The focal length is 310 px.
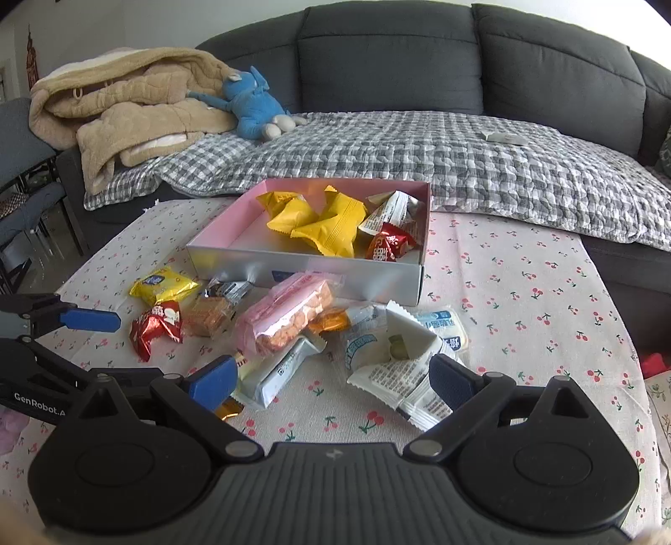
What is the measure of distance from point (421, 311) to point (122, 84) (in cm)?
103.4

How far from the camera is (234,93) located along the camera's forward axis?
759 millimetres

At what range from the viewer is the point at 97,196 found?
692 millimetres

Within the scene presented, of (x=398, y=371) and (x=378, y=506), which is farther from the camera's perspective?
(x=398, y=371)

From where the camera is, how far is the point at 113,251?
44.1 cm

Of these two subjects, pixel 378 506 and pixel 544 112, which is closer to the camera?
pixel 378 506

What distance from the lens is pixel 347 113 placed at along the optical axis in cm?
76.8

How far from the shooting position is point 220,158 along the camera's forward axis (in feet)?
2.042

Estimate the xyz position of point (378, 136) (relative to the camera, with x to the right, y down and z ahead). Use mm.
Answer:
(87, -278, 534)

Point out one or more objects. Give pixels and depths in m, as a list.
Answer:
- beige blanket (126,105): 0.662 m
- pink-lined box (241,264): 0.303 m
- pink biscuit pack (285,318): 0.222 m

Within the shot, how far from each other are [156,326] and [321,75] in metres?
0.869

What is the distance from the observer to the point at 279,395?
0.215 meters

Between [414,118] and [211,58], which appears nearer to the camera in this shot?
[414,118]

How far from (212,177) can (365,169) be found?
32.3cm

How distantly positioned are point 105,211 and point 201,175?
423 mm

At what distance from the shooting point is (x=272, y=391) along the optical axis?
203mm

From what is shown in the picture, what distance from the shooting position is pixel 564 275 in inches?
11.08

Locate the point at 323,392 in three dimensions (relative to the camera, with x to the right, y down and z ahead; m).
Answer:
(-0.006, 0.077, 0.214)
